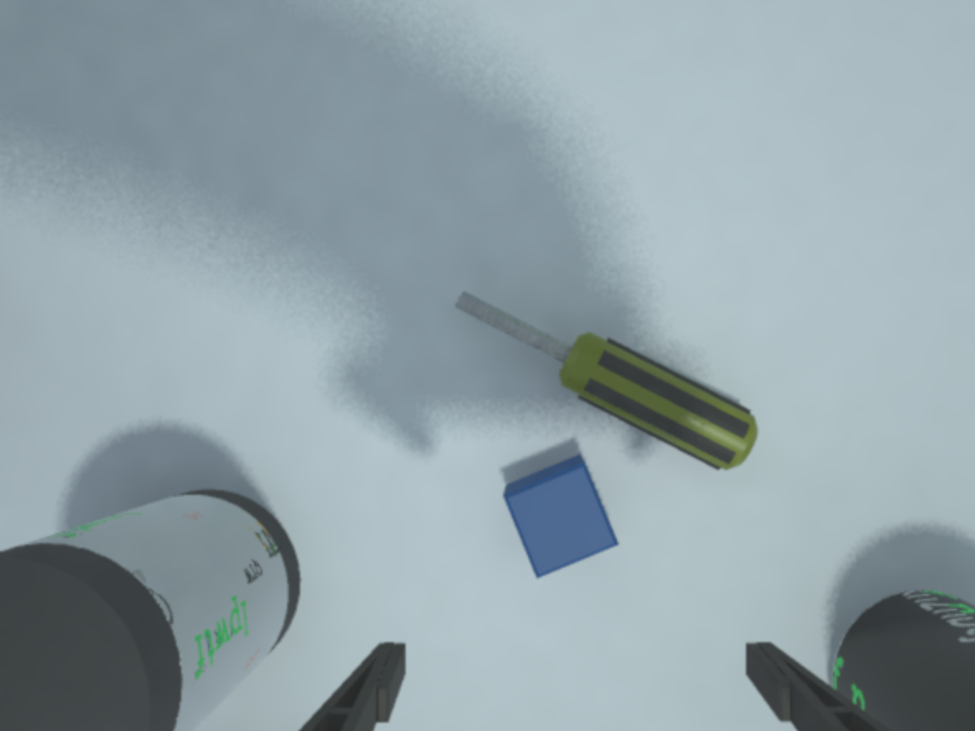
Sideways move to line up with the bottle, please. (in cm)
10.0 centimeters to the left
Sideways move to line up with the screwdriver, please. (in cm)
3.0 centimeters to the right
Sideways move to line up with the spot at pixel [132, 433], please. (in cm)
15.6 centimeters to the left
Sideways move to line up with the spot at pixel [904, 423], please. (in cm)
13.4 centimeters to the right
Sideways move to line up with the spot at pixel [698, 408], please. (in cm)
5.1 centimeters to the right
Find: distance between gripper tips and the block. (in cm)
10.9 centimeters
